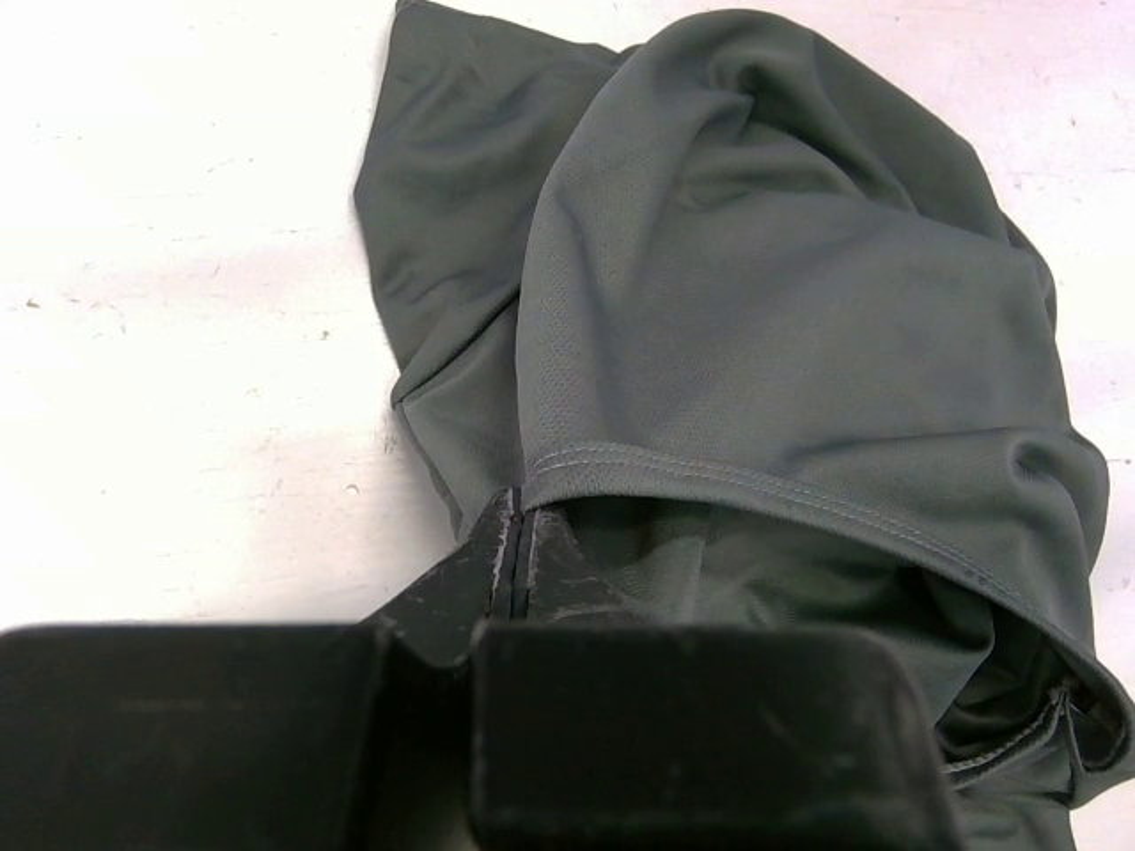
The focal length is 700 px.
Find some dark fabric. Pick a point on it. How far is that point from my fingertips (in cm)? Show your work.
Where the fingertips would meet: at (528, 510), depth ≈ 14.9 cm
Dark fabric: at (706, 296), depth ≈ 23.6 cm
Forward = object depth - fingertip depth = 23.6 - 14.9 = 8.7 cm
Right of the fingertips ≈ 5.7 cm
Down from the fingertips ≈ -6.3 cm
Distance = sqrt(forward^2 + right^2 + down^2) = sqrt(8.7^2 + 5.7^2 + (-6.3)^2) = 12.2 cm
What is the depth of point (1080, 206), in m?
0.32
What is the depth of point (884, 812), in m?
0.03
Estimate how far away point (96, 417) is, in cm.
22.9
